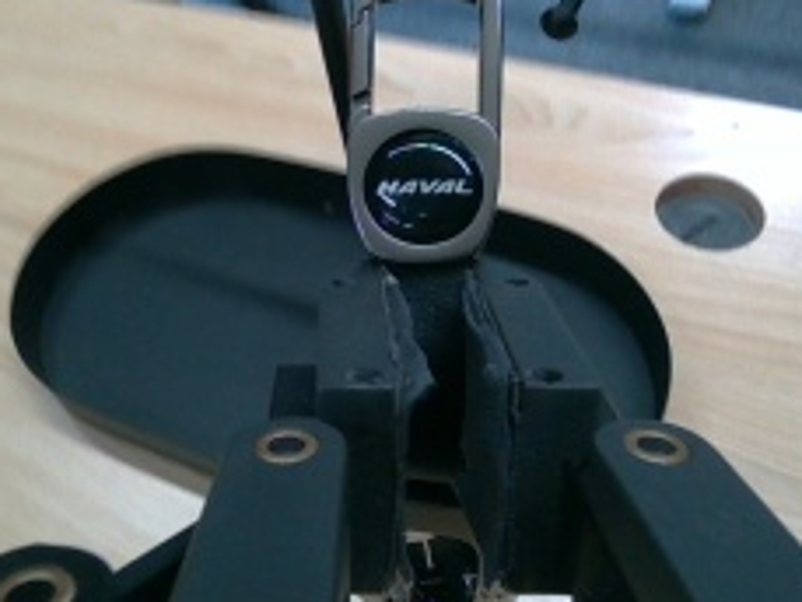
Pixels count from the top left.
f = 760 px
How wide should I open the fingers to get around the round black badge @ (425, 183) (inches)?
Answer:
0.6 inches.
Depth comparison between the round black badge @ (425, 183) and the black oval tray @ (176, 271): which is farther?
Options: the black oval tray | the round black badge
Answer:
the black oval tray
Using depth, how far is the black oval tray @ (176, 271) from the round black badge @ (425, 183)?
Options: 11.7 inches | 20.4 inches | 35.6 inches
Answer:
11.7 inches
